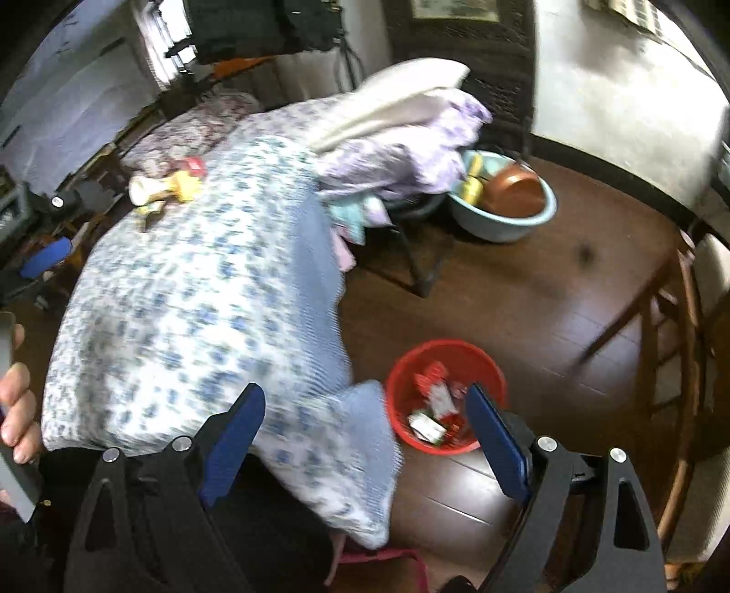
Could you check which is nearer to the camera, pixel <477, 157> or pixel <345, 429>?
pixel <345, 429>

How far is pixel <396, 487> from pixel <477, 157>? In m, please. Digits only.
1.029

What's the depth of pixel <326, 80> in this frame? In m, please. Digits only.
1.187

In terms of distance to the camera, which is greater: the copper bowl at <516, 192> or pixel <590, 403>?
copper bowl at <516, 192>

Please compare the brown floor at <525, 292> and pixel <435, 412> and say which is nearer to the camera.
pixel <435, 412>

